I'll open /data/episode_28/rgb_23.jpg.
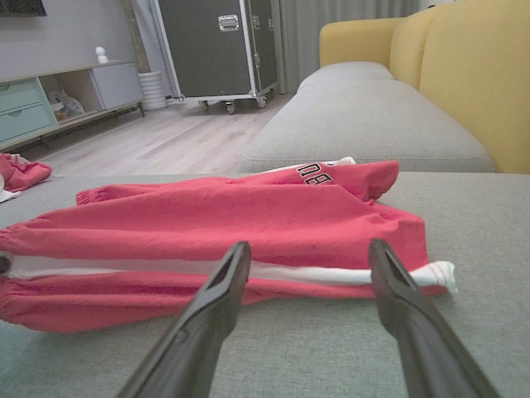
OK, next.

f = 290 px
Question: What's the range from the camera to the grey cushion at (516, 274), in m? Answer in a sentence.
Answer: The depth is 0.20 m.

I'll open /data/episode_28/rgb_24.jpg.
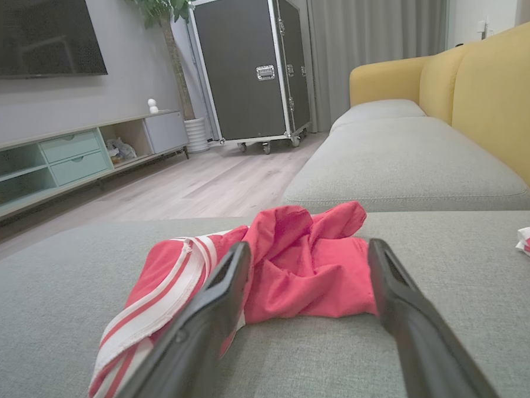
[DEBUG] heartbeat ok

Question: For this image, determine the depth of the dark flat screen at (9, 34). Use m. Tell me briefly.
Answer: About 2.10 m from the camera.

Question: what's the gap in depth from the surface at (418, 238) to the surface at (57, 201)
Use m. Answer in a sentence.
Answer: It's 2.09 m farther away.

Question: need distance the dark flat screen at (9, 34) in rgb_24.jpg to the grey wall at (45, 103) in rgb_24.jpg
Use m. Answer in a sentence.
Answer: The distance is about 0.45 m.

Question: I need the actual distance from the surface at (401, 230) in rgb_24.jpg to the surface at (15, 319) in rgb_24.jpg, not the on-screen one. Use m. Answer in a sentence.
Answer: They're about 0.46 m apart.

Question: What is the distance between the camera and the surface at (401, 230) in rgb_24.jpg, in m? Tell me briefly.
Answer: Approximately 0.36 m.

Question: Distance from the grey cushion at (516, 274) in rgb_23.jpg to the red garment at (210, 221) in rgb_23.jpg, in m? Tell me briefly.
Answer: About 0.24 m apart.

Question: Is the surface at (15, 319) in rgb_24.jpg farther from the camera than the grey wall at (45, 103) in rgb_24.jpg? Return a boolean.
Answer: false

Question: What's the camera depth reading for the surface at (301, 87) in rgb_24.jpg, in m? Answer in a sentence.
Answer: Its depth is about 3.13 m.

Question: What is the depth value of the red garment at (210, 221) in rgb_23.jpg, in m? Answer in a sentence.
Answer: That's 0.23 m.

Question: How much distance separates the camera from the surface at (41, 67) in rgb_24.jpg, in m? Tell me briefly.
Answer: 2.27 m from the camera.

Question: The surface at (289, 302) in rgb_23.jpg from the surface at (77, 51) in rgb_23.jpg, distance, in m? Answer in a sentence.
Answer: I'd say 3.35 m.

